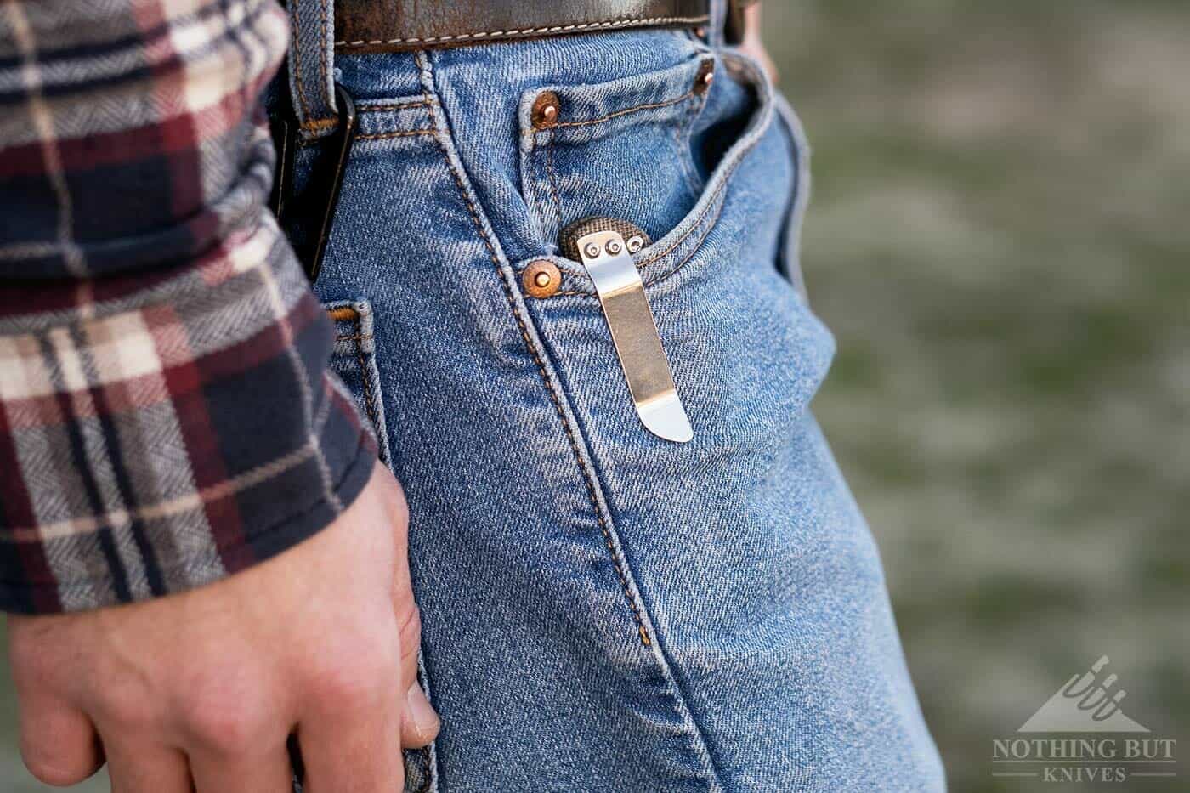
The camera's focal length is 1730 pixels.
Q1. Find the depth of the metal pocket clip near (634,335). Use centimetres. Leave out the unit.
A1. 52.7

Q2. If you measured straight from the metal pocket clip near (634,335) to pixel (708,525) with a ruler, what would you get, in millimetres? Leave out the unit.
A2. 66

